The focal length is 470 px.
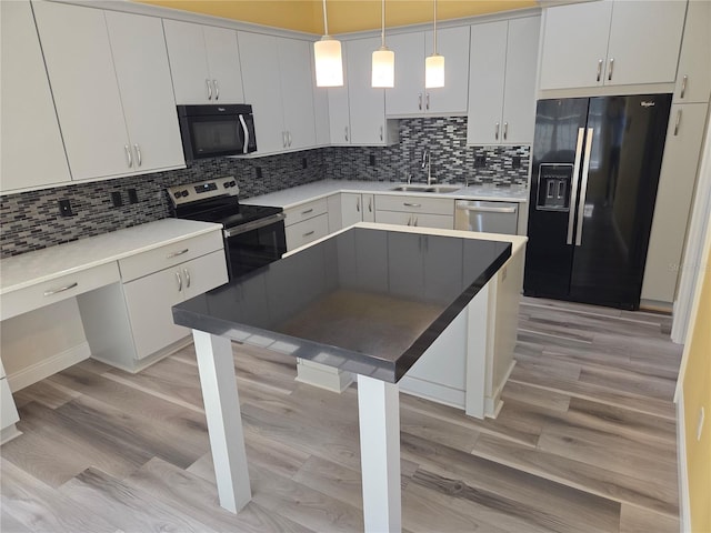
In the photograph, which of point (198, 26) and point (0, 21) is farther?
point (198, 26)

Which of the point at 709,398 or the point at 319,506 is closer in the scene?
the point at 709,398

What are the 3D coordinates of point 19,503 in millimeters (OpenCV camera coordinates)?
(-1510, 1065, 2115)

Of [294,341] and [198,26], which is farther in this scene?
[198,26]

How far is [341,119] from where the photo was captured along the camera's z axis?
15.9 feet

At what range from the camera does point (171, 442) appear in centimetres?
246

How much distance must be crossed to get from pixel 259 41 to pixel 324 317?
10.6 ft

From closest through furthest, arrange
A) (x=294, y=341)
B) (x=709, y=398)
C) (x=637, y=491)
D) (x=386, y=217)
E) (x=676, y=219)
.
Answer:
(x=294, y=341)
(x=709, y=398)
(x=637, y=491)
(x=676, y=219)
(x=386, y=217)

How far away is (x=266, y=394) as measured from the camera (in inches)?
111

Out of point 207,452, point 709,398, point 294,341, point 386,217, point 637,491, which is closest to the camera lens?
point 294,341

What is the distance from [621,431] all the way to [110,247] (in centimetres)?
310

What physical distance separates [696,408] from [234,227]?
2935 millimetres

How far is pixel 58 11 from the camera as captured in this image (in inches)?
104

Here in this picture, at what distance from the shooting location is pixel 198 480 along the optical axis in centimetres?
219

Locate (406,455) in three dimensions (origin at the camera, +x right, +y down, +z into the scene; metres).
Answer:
(0.24, 0.91, 2.27)

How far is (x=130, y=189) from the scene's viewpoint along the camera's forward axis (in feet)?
11.2

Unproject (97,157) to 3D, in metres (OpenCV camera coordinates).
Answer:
(-1.60, -0.68, 2.92)

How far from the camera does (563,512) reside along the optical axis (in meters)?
1.92

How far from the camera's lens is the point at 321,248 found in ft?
7.70

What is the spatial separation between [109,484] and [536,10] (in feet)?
14.0

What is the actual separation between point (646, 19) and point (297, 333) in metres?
3.28

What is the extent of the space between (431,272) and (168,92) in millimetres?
2441

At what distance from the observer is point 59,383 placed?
10.1ft
